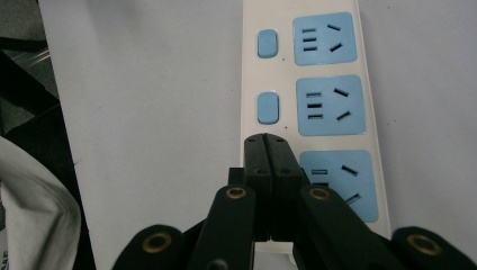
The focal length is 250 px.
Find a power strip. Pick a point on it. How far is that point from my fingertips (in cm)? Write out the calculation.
Where the fingertips would meet: at (257, 149), depth: about 11.2 cm
Power strip: at (307, 99), depth: about 13.4 cm
Ahead = object depth - fingertip depth = 13.4 - 11.2 = 2.2 cm
Right of the fingertips: about 2.9 cm
Down from the fingertips: about -2.6 cm
Total distance = sqrt(ahead^2 + right^2 + down^2) = sqrt(2.2^2 + 2.9^2 + (-2.6)^2) = 4.5 cm
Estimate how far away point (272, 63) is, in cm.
14.5
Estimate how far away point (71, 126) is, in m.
0.20
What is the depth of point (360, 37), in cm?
13.8
